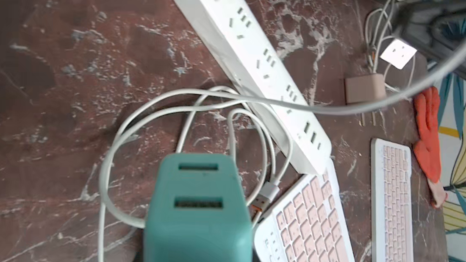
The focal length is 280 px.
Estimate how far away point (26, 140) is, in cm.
15.4
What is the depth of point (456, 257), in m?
0.649
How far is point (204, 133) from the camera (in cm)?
23.0
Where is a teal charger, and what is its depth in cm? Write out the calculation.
Pixel: (199, 225)
Opposite edges: (143, 251), (252, 251)
Span in pixels = 252 − 143 = 109 px
Physical span ≈ 2.5 cm
Depth = focal length × physical span / span in pixels = 280 × 2.5 / 109 = 6.4 cm
